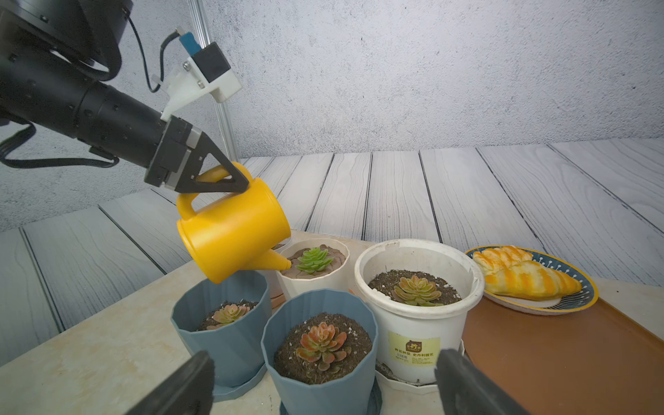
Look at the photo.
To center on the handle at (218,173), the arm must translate left.
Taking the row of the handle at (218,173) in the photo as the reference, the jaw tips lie below it.
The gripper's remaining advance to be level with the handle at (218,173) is 21.1cm.
